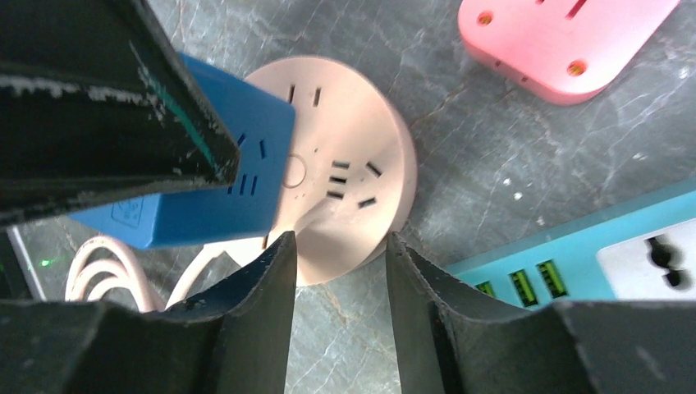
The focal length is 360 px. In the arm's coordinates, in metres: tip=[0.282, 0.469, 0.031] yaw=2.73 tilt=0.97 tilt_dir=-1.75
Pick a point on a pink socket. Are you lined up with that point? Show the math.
Pink socket: pixel (336, 180)
Spot straight below the gripper: (342, 238)
Error right in the image ~ -0.001 m
Error up in the image ~ 0.024 m
Image right, in the arm's axes = (cos(yaw), sin(yaw)) = (cos(2.73), sin(2.73)) = (-0.916, 0.400)
Image up, in the arm's axes = (-sin(yaw), cos(yaw)) = (-0.400, -0.916)
Move = error right * image right + error up * image up = -0.001 * (-0.916, 0.400) + 0.024 * (-0.400, -0.916) = (-0.009, -0.022) m
Goal = tip + move = (0.282, 0.469) + (-0.009, -0.022) = (0.273, 0.447) m
Distance to move = sqrt((-0.009)**2 + (-0.022)**2) = 0.024 m
Lined up (within 0.02 m)? 0.024 >= 0.02, so no
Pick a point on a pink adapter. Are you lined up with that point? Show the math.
Pink adapter: pixel (558, 33)
Spot straight below the gripper: (342, 238)
Error right in the image ~ 0.084 m
Error up in the image ~ 0.077 m
Image right, in the arm's axes = (cos(yaw), sin(yaw)) = (cos(2.73), sin(2.73)) = (-0.916, 0.400)
Image up, in the arm's axes = (-sin(yaw), cos(yaw)) = (-0.400, -0.916)
Move = error right * image right + error up * image up = 0.084 * (-0.916, 0.400) + 0.077 * (-0.400, -0.916) = (-0.108, -0.037) m
Goal = tip + move = (0.282, 0.469) + (-0.108, -0.037) = (0.174, 0.432) m
Distance to move = sqrt((-0.108)**2 + (-0.037)**2) = 0.114 m
Lined up (within 0.02 m)? 0.114 >= 0.02, so no
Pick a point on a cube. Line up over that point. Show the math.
Cube: pixel (189, 209)
Spot straight below the gripper: (342, 238)
Error right in the image ~ -0.032 m
Error up in the image ~ 0.011 m
Image right, in the arm's axes = (cos(yaw), sin(yaw)) = (cos(2.73), sin(2.73)) = (-0.916, 0.400)
Image up, in the arm's axes = (-sin(yaw), cos(yaw)) = (-0.400, -0.916)
Move = error right * image right + error up * image up = -0.032 * (-0.916, 0.400) + 0.011 * (-0.400, -0.916) = (0.025, -0.023) m
Goal = tip + move = (0.282, 0.469) + (0.025, -0.023) = (0.307, 0.446) m
Distance to move = sqrt(0.025**2 + (-0.023)**2) = 0.034 m
Lined up already (within 0.02 m)? 0.034 >= 0.02, so no
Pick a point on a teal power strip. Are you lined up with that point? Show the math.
Teal power strip: pixel (574, 263)
Spot straight below the gripper: (342, 238)
Error right in the image ~ 0.083 m
Error up in the image ~ -0.006 m
Image right, in the arm's axes = (cos(yaw), sin(yaw)) = (cos(2.73), sin(2.73)) = (-0.916, 0.400)
Image up, in the arm's axes = (-sin(yaw), cos(yaw)) = (-0.400, -0.916)
Move = error right * image right + error up * image up = 0.083 * (-0.916, 0.400) + (-0.006) * (-0.400, -0.916) = (-0.074, 0.039) m
Goal = tip + move = (0.282, 0.469) + (-0.074, 0.039) = (0.208, 0.508) m
Distance to move = sqrt((-0.074)**2 + 0.039**2) = 0.084 m
Lined up (within 0.02 m)? 0.084 >= 0.02, so no
